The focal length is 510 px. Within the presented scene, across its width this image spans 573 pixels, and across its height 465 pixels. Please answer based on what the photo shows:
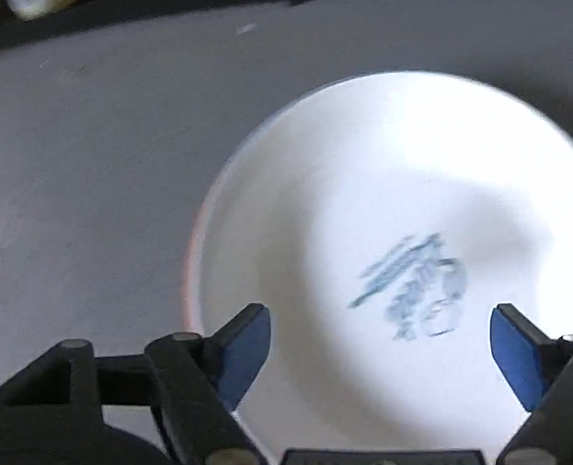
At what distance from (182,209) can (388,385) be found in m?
0.136

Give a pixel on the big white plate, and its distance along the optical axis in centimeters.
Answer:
(415, 243), 25.5 centimeters

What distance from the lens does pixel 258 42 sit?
11.44 inches

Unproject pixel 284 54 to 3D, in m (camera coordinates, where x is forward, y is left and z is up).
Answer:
(0.289, 0.003, 0.105)

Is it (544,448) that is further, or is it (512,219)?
(512,219)

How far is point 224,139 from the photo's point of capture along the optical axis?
273 millimetres

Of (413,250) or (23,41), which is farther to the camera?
(23,41)

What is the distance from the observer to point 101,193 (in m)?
0.262

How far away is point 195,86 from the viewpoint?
281 millimetres

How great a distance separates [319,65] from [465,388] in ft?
0.651

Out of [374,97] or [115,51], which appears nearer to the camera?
[374,97]

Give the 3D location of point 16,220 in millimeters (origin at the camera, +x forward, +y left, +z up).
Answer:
(255, 152, 4)

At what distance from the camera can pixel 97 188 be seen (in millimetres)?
262

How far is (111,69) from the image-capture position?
0.281 m

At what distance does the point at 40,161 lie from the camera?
264 millimetres

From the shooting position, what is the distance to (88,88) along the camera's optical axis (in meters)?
0.277

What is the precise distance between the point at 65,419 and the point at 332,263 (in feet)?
0.624

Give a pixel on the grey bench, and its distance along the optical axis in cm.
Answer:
[13, 175], 26.2 cm

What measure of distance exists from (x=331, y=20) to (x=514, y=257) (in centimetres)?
18.1
